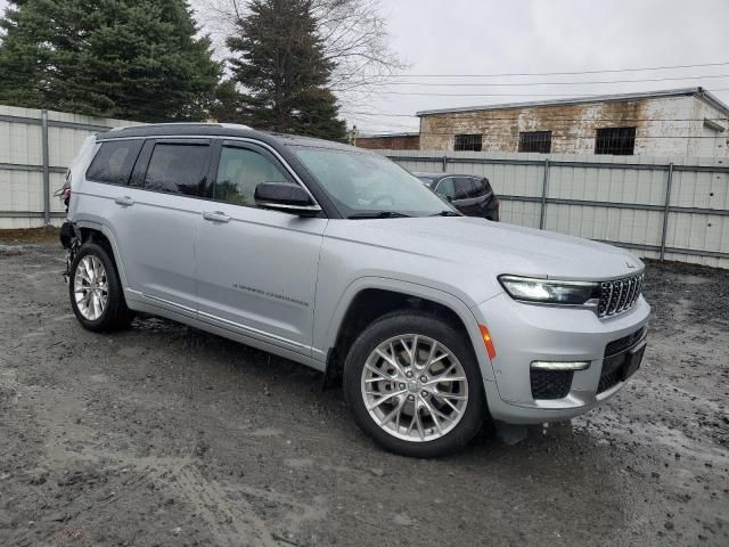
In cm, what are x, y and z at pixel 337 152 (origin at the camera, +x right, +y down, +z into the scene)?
(-20, -89, 437)

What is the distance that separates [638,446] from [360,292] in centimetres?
197

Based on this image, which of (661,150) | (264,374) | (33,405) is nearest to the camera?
(33,405)

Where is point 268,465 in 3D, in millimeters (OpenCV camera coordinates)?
(-509, 1014, 3145)

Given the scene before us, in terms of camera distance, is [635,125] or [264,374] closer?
[264,374]

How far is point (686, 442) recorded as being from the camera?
3.76 meters

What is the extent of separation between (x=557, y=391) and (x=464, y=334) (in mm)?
543

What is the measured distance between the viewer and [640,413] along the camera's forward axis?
166 inches

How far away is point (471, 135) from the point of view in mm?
26375

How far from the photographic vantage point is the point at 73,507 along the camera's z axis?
2646 millimetres

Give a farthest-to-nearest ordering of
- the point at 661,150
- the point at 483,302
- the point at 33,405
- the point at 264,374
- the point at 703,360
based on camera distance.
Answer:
the point at 661,150 → the point at 703,360 → the point at 264,374 → the point at 33,405 → the point at 483,302

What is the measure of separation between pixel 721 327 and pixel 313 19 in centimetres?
2276

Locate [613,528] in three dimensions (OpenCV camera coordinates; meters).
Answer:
(1.15, 1.17, 2.74)

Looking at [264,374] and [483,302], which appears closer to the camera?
[483,302]

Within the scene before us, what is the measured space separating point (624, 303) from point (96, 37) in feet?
58.4

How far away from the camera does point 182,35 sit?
21.2m

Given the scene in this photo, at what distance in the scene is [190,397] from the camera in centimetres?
406

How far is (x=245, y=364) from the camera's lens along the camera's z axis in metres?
4.82

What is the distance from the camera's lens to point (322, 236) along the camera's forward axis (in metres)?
3.58

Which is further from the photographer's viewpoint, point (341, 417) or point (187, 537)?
point (341, 417)

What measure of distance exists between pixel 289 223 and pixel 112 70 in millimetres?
16475

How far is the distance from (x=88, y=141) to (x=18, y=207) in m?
7.78

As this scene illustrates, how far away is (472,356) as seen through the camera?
3.08 metres
